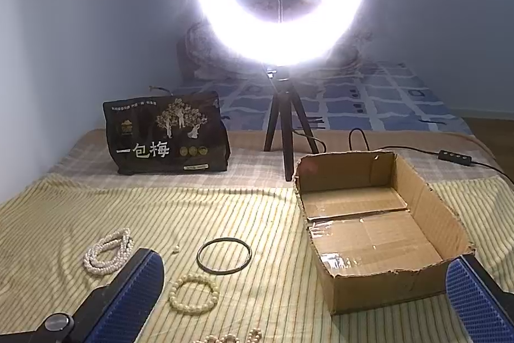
<question>width of the cardboard box at x=387, y=238, in inches?</question>
<answer>7.1</answer>
<question>Can you tell me which is farther away, the black printed bag or the cardboard box at x=387, y=238?</question>
<answer>black printed bag</answer>
